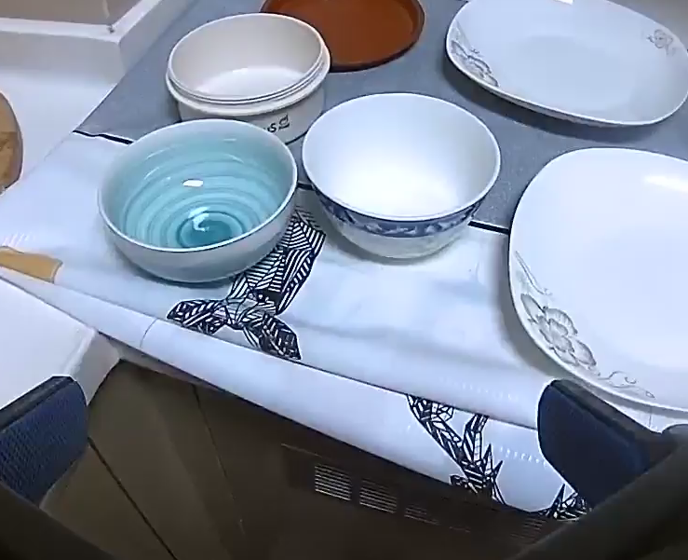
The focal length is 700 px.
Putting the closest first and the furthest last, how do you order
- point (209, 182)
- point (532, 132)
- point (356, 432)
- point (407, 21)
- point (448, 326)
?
point (356, 432)
point (448, 326)
point (209, 182)
point (532, 132)
point (407, 21)

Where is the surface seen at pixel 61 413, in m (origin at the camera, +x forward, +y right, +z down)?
(0.118, -0.052, 0.025)

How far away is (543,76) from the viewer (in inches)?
20.51

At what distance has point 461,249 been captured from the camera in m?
0.394

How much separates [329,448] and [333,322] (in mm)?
64

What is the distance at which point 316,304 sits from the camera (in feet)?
1.188

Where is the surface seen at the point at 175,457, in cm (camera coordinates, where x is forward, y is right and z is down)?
(46.0, -11.6, 12.4)

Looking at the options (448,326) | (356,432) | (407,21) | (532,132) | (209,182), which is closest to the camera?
(356,432)

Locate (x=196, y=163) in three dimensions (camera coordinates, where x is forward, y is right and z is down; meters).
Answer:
(0.397, -0.087, -0.068)

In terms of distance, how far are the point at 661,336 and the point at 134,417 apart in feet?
1.024

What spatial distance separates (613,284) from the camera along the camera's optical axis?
1.239 feet

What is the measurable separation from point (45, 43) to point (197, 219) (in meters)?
0.263

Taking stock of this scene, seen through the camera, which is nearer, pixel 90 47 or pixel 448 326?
pixel 448 326

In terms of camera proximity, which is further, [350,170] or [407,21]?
[407,21]

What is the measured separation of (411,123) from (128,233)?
7.26 inches

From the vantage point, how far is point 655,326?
0.358 metres

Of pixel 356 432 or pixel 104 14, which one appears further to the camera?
pixel 104 14

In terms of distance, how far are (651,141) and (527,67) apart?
0.126 metres

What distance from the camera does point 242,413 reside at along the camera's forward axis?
370mm

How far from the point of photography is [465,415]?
316mm

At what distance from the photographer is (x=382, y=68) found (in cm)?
53.7

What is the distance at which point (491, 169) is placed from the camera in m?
0.370

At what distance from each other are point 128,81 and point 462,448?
0.389 meters
